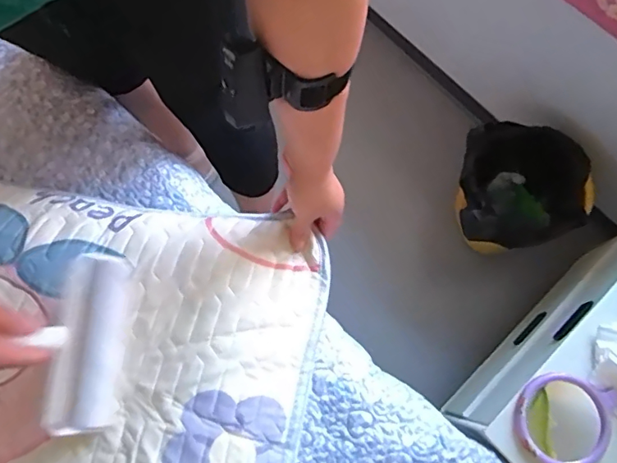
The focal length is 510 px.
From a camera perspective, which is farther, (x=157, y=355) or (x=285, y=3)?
(x=157, y=355)

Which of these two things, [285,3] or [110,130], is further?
[110,130]

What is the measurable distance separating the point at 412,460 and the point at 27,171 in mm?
626

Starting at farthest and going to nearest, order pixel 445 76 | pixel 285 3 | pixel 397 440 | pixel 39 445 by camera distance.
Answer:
pixel 445 76
pixel 397 440
pixel 39 445
pixel 285 3

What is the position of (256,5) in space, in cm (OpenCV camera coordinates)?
(-3.6, -15.9, 36.0)

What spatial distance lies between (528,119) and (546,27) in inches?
7.28

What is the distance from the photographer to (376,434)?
58.9 cm

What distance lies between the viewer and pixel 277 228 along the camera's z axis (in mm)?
614

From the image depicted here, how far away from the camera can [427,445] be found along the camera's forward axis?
0.586 meters

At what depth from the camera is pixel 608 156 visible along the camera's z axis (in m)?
0.954

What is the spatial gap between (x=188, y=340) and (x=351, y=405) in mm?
209

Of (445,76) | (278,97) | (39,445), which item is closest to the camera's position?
(278,97)

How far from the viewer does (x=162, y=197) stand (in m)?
0.703

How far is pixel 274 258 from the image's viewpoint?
0.593 m

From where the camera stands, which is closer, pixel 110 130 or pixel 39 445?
pixel 39 445

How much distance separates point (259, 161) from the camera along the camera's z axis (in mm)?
863

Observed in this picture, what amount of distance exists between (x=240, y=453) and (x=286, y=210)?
27.2 centimetres

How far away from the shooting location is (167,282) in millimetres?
573

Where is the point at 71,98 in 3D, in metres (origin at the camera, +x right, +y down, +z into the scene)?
(-0.333, -0.189, 0.743)

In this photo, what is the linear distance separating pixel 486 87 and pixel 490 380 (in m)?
0.646

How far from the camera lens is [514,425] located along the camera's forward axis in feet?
2.017

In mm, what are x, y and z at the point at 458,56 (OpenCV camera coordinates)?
(347, -405, 1150)

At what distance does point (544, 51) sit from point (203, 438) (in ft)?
3.147
